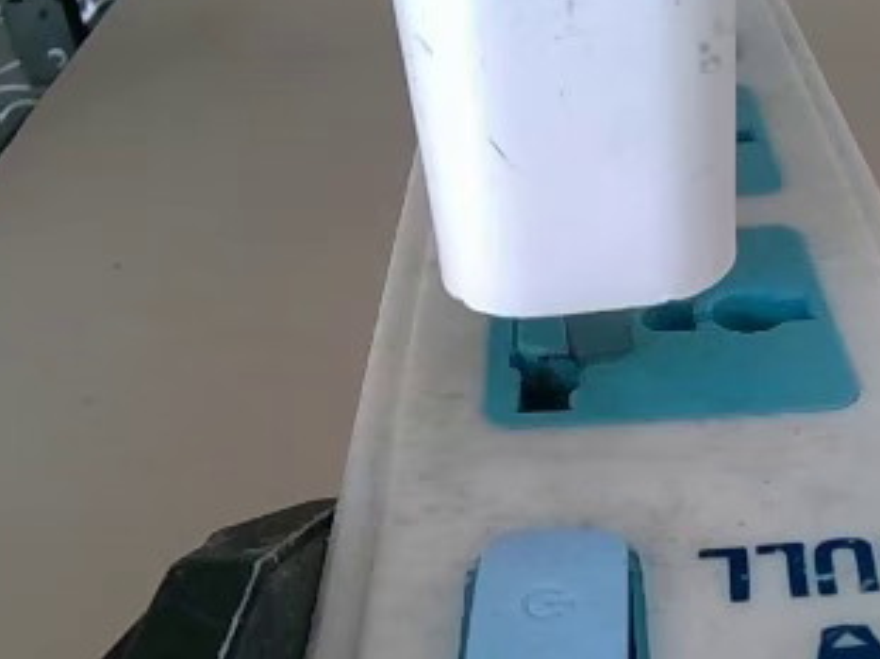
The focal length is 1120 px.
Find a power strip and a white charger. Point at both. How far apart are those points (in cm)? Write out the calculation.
Power strip: pixel (714, 606), depth ≈ 7.9 cm
White charger: pixel (558, 26), depth ≈ 7.2 cm
Offset in the image plane ≈ 4.0 cm
Depth offset = 7.9 - 7.2 = 0.7 cm
Straight-line distance = sqrt(offset in the image plane^2 + depth offset^2) = sqrt(4.0^2 + 0.7^2) = 4.1 cm
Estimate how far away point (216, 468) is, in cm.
15.4
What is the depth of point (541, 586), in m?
0.076
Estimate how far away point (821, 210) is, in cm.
12.2
